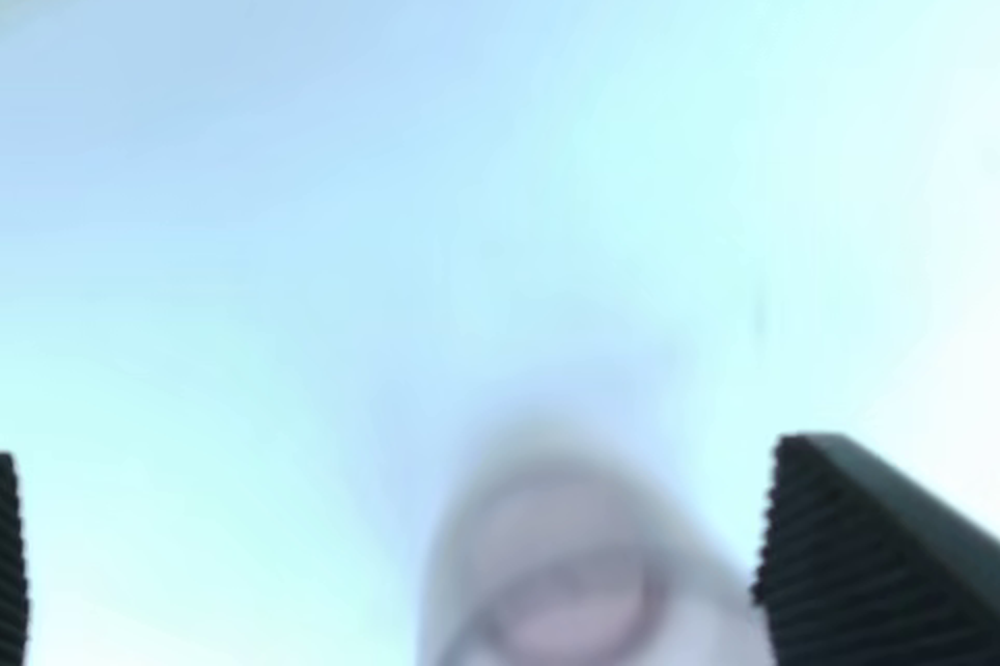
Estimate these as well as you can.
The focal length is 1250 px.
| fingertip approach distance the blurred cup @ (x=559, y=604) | 12.1 centimetres |
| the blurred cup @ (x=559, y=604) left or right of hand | right |
